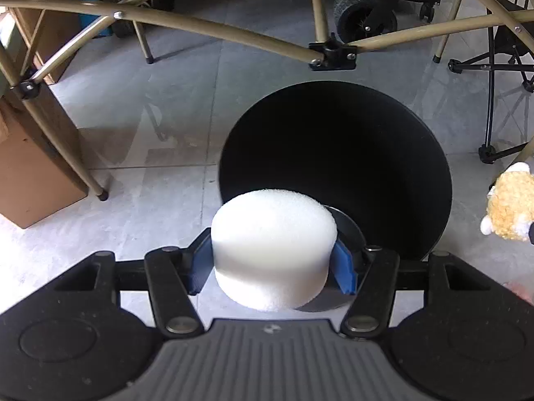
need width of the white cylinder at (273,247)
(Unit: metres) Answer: 0.048 metres.
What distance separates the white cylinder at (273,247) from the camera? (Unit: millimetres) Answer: 116 millimetres.
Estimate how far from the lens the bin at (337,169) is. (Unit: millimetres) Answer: 423 millimetres.
